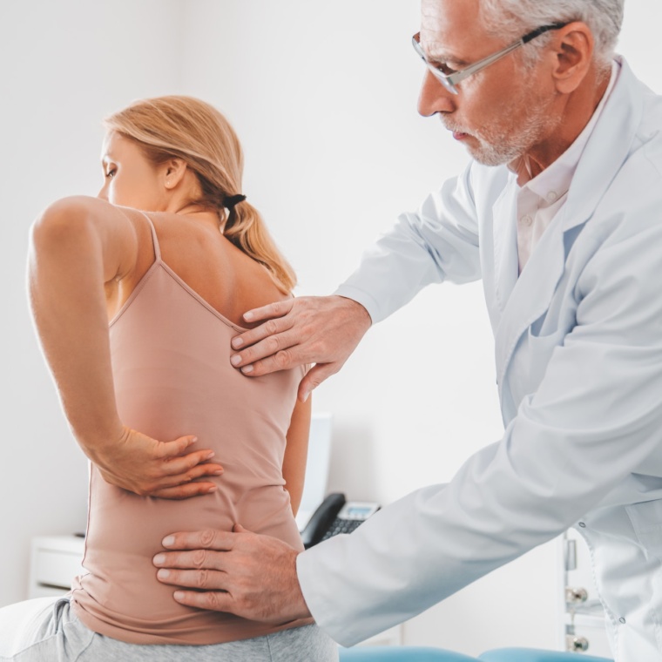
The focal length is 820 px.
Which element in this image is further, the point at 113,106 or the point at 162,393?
the point at 113,106

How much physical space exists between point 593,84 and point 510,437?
0.52 m

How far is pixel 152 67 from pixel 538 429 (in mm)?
2952

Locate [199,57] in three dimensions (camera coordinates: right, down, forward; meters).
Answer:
(-0.57, -1.18, 3.53)

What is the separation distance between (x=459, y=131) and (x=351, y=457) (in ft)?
5.97

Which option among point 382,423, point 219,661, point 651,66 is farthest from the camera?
point 382,423

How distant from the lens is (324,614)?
3.09 feet

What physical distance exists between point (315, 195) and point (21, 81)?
1.11 meters

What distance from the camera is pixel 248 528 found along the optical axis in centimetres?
101

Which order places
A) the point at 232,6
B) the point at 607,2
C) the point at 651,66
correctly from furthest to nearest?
the point at 232,6, the point at 651,66, the point at 607,2

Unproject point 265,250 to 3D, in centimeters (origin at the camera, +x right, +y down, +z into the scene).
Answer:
(-10, -12, 122)

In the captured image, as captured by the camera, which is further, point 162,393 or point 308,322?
point 308,322

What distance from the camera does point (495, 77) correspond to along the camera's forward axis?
108 centimetres

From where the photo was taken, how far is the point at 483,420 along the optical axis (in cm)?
254

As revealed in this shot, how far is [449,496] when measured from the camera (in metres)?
0.96

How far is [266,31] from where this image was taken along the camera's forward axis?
3305 mm

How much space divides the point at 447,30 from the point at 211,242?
419 mm

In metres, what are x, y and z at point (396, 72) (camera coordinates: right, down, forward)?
(0.23, -0.92, 2.90)

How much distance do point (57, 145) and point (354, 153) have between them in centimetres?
108

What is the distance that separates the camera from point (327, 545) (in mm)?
973

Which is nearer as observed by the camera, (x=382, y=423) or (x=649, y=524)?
(x=649, y=524)

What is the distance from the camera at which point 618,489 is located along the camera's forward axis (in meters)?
1.06

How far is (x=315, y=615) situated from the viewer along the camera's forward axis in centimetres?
94
